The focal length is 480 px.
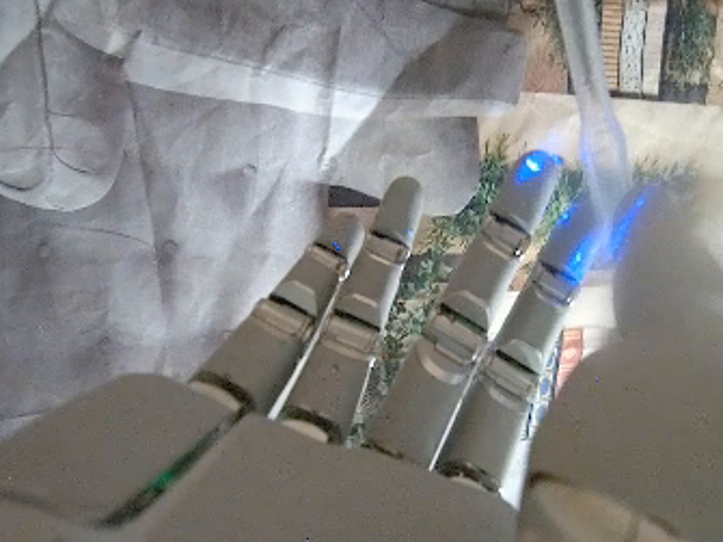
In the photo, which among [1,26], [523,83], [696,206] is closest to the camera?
[1,26]

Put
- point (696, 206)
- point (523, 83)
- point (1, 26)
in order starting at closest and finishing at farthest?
point (1, 26), point (523, 83), point (696, 206)

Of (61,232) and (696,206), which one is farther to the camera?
(696,206)

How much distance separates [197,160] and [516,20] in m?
0.356

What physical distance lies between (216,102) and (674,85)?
523mm

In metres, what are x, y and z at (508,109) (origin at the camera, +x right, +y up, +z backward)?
(0.163, 0.161, -0.528)

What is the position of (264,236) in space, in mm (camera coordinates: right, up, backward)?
(-99, 31, -533)

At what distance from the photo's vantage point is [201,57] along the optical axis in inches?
19.20

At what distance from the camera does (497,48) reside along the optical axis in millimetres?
525

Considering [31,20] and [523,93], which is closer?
[31,20]

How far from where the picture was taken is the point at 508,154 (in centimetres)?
53.5

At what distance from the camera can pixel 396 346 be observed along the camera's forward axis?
1.829ft

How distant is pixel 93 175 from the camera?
19.16 inches

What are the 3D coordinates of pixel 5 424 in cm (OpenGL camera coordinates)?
(-34.1, -14.1, -50.3)

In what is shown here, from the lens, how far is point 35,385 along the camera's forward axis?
502 millimetres

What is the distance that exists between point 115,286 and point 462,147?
0.375 meters

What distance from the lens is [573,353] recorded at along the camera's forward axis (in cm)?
59.8

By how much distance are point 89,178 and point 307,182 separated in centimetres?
19.7

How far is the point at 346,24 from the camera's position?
1.694 feet

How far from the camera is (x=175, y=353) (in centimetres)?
52.4

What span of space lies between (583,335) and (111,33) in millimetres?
586

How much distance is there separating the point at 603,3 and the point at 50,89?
0.553m
